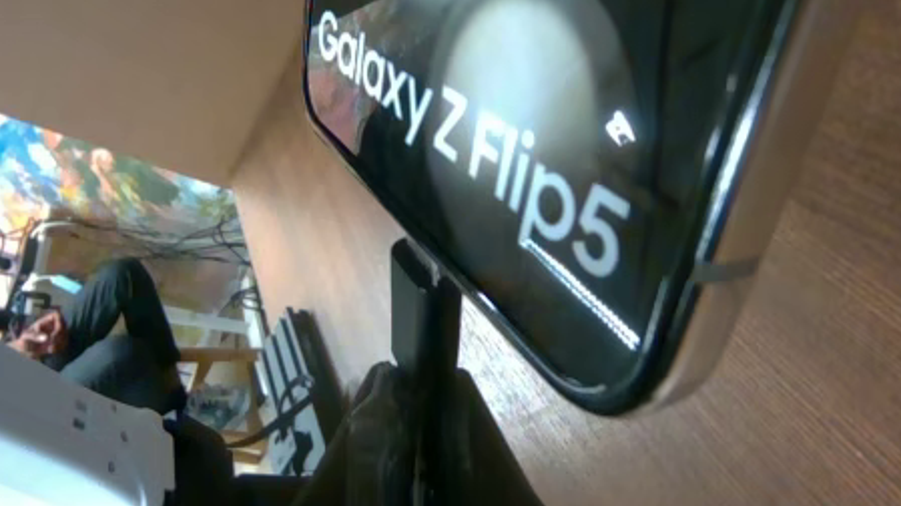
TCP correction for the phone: 10 mm right, then 57 mm up.
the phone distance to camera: 50 mm.
